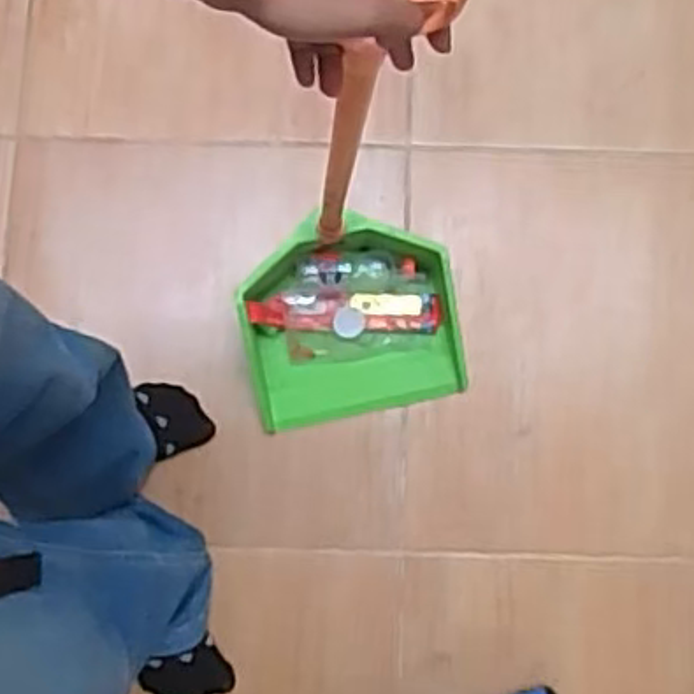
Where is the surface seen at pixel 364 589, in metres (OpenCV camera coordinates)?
(0.021, 0.281, 1.203)

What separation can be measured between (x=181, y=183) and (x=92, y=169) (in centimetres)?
11.7

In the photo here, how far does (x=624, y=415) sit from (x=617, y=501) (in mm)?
102

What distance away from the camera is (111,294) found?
4.058 ft

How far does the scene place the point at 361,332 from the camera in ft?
3.991

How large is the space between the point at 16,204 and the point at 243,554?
0.514 m

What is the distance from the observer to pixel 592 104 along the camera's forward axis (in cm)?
126.0

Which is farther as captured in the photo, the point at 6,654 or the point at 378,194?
the point at 378,194

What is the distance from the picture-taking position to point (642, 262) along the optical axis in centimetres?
123.9

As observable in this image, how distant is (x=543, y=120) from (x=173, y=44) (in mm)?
492

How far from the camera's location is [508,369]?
1.230 meters

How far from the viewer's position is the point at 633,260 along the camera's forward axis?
4.065ft

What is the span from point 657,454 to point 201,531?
0.544 m

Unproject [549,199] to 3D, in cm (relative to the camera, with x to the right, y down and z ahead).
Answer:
(25.6, -18.8, 126.0)

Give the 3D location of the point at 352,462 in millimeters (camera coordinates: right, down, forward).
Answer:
(7, 136, 1211)

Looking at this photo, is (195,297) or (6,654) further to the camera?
(195,297)

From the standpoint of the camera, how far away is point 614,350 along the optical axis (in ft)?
4.015

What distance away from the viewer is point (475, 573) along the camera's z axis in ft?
3.917

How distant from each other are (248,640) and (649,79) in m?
0.843

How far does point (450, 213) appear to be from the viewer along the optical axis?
1255 mm
